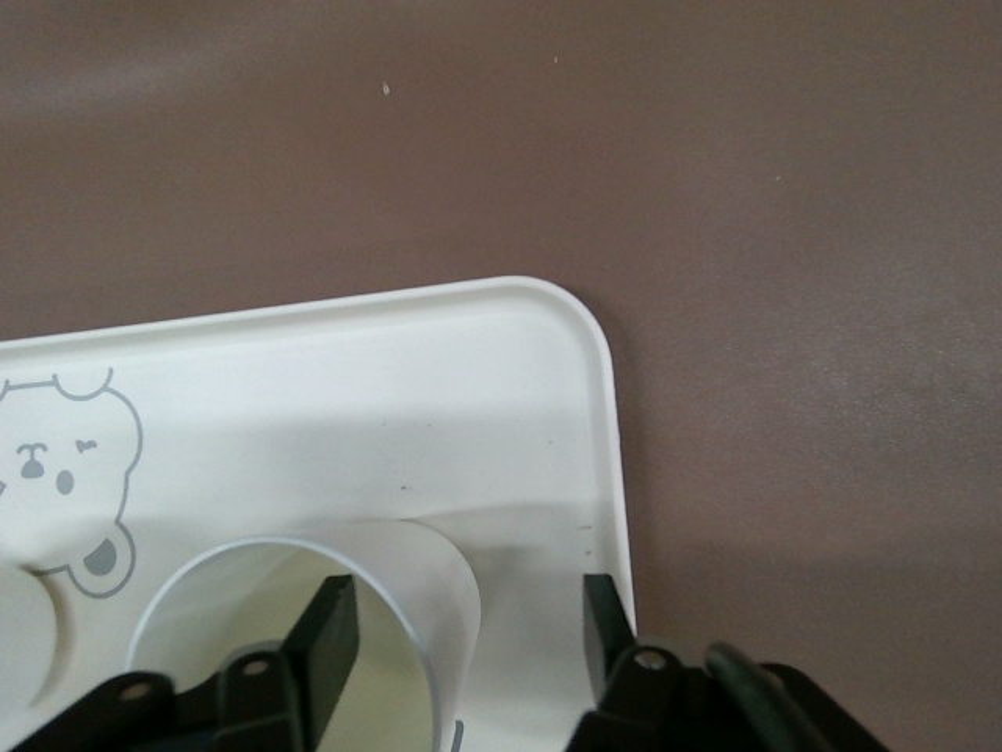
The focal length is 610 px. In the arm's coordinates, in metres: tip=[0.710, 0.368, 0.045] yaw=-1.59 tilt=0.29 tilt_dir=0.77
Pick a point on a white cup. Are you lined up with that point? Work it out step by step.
White cup: at (241, 594)
Spot straight below the gripper: (464, 599)
Error right in the image: about -0.063 m
Error up in the image: about 0.001 m
Image right, in the arm's axes = (cos(yaw), sin(yaw)) = (cos(-1.59), sin(-1.59)) = (-0.019, -1.000)
Image up, in the arm's axes = (-sin(yaw), cos(yaw)) = (1.000, -0.019)
Move = error right * image right + error up * image up = -0.063 * (-0.019, -1.000) + 0.001 * (1.000, -0.019) = (0.002, 0.063) m
Target = tip + move = (0.710, 0.368) + (0.002, 0.063) = (0.712, 0.431) m
Distance to move = sqrt(0.002^2 + 0.063^2) = 0.063 m
Lined up (within 0.02 m)? 0.063 >= 0.02, so no
